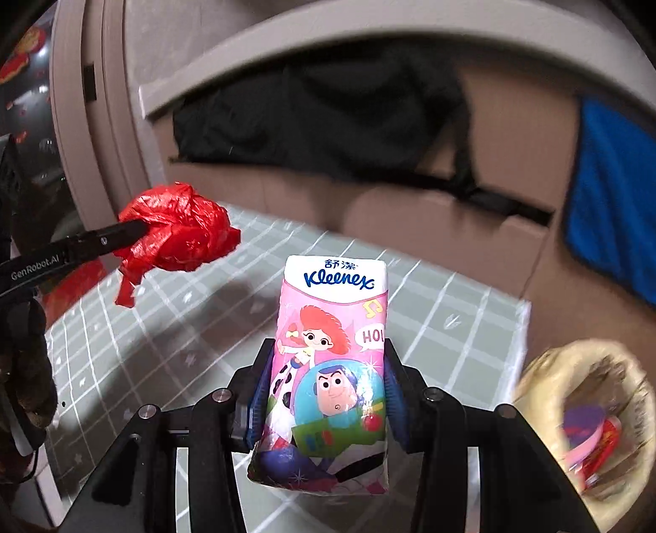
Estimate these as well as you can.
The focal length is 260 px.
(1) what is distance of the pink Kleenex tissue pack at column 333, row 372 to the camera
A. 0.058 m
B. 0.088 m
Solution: B. 0.088 m
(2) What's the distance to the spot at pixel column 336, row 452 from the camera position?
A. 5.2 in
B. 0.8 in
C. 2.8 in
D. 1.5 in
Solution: C. 2.8 in
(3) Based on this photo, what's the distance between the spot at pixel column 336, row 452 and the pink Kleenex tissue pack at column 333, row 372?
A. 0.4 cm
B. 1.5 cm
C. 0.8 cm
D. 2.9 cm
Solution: D. 2.9 cm
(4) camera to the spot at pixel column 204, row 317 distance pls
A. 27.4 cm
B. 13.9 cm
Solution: A. 27.4 cm
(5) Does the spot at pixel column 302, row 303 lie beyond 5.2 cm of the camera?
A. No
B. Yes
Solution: B. Yes
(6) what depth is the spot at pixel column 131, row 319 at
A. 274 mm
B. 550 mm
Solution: A. 274 mm
